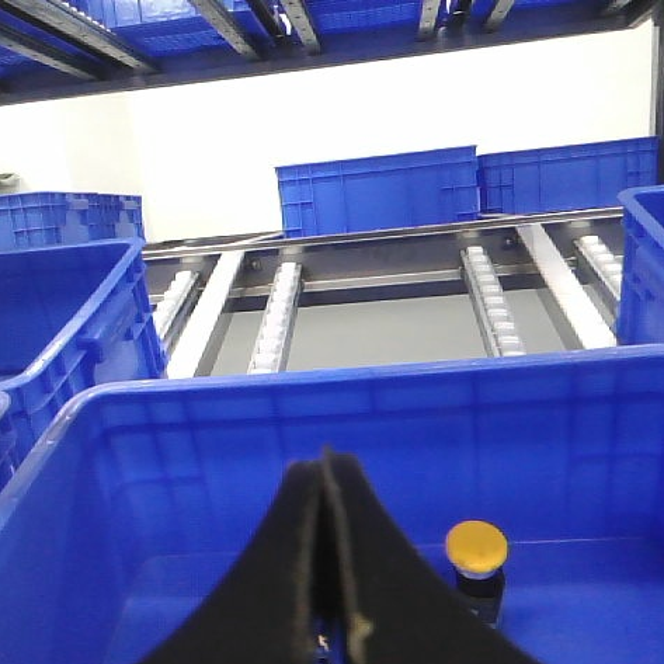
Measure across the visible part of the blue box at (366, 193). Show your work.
True size ≈ 39.7 cm
Edge pixels: (281, 203), (475, 182)
Size in the image = √((475 - 281)² + (203 - 182)²) = 195 px
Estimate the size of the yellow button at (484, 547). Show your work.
True size ≈ 3.7 cm
Edge pixels: (445, 547), (507, 547)
Size in the image = 507 - 445 = 62 px
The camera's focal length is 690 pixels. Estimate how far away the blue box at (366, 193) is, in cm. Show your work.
Distance from the camera = focal length × true size / size in the image = 690 × 39.7 / 195 = 140.5 cm
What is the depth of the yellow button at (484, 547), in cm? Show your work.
Distance from the camera = focal length × true size / size in the image = 690 × 3.7 / 62 = 41.2 cm
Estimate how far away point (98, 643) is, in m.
0.47
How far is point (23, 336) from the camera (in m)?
0.85
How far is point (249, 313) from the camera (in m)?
1.06
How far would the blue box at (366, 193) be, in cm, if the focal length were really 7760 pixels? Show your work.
Distance from the camera = focal length × true size / size in the image = 7760 × 39.7 / 195 = 1579.9 cm
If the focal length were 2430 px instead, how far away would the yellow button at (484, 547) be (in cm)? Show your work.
Distance from the camera = focal length × true size / size in the image = 2430 × 3.7 / 62 = 145.0 cm
